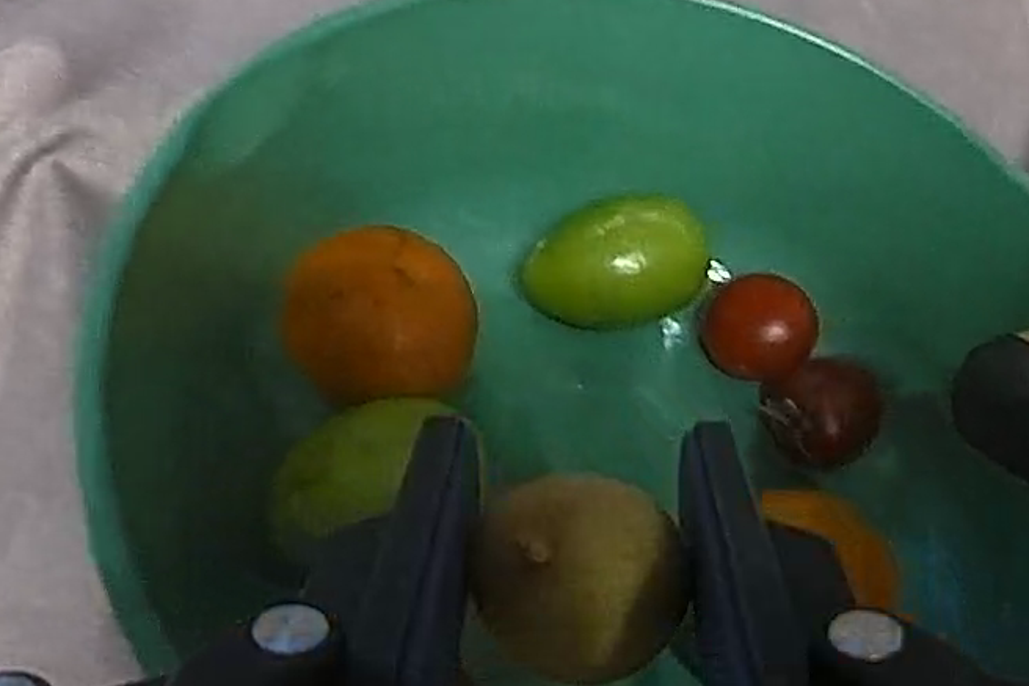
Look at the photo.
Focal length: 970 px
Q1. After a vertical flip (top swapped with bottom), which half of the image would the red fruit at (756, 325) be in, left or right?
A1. right

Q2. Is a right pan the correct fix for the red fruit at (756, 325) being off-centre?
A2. yes

